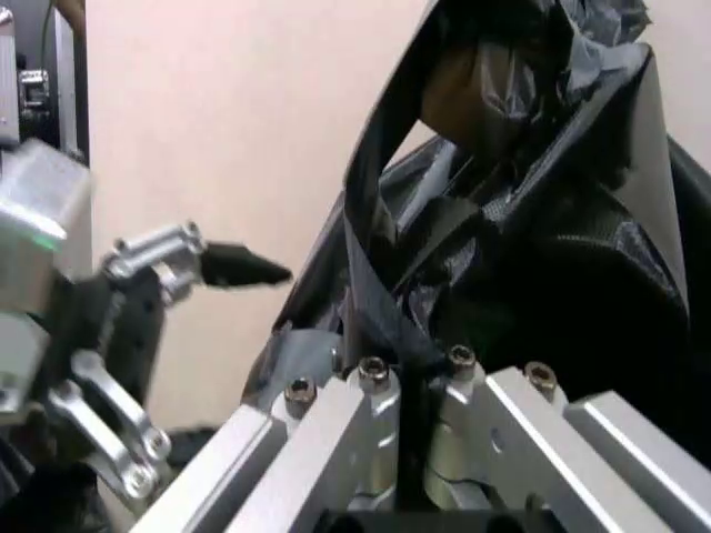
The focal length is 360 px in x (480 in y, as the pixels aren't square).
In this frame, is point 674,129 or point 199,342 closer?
point 674,129

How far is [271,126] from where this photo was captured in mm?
392

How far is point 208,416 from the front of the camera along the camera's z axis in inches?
18.26

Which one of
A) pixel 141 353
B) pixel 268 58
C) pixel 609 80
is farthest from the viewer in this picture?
pixel 268 58

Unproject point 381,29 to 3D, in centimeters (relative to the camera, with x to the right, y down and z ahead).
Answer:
(2.9, -16.6, 33.2)

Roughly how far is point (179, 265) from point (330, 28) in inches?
9.13

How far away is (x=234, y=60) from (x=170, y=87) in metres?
0.11

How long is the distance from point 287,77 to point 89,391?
11.39 inches

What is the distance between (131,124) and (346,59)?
1.071 feet

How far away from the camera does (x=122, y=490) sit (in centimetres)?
15.8

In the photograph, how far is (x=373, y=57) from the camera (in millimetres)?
337

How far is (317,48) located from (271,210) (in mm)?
135

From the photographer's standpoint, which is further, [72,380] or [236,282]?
[236,282]

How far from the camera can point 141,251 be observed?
216 millimetres

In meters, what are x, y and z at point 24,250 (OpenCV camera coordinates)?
(-0.133, -0.006, 0.146)

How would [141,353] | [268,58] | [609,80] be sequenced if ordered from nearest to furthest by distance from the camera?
[609,80], [141,353], [268,58]

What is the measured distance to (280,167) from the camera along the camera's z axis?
0.39 m

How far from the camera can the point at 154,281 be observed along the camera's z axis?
8.59 inches

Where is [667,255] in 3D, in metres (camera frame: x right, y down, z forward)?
(0.121, -0.004, 0.136)

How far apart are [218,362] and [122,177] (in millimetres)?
247

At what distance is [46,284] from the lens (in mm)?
156

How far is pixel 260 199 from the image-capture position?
15.96 inches

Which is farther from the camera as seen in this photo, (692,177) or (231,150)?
(231,150)
